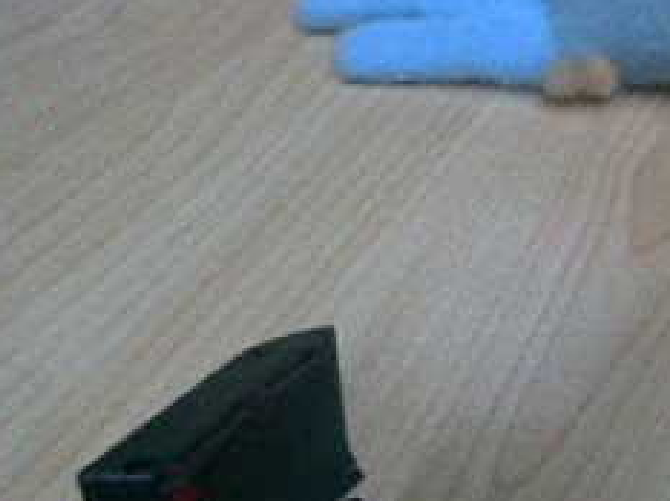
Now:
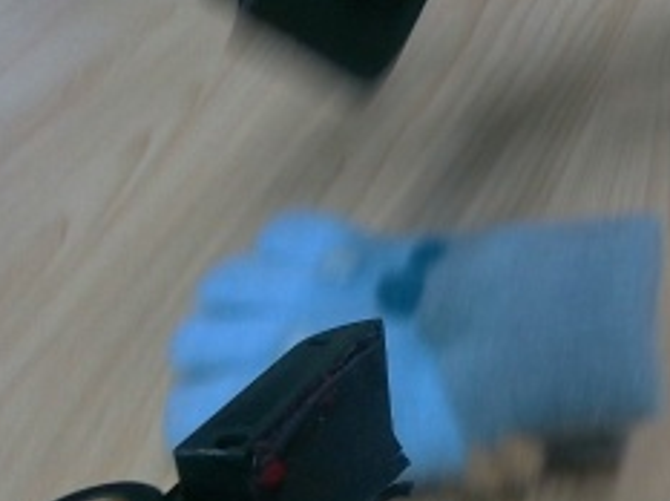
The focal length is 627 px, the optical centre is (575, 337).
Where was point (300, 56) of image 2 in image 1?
moved
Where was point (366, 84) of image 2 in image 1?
moved
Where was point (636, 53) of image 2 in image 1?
out of view
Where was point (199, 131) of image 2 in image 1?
out of view
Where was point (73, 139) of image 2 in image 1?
out of view
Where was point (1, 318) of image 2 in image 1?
out of view
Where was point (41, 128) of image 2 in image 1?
out of view
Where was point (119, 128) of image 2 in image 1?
out of view
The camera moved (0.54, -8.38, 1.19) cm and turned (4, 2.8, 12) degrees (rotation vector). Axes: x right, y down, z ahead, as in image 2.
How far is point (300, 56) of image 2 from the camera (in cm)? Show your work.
Same point in image 1: it moved, so can't triangulate
Depth ~ 10.6 cm
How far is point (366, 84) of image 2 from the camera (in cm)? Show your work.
Same point in image 1: it moved, so can't triangulate
Depth ~ 11.2 cm
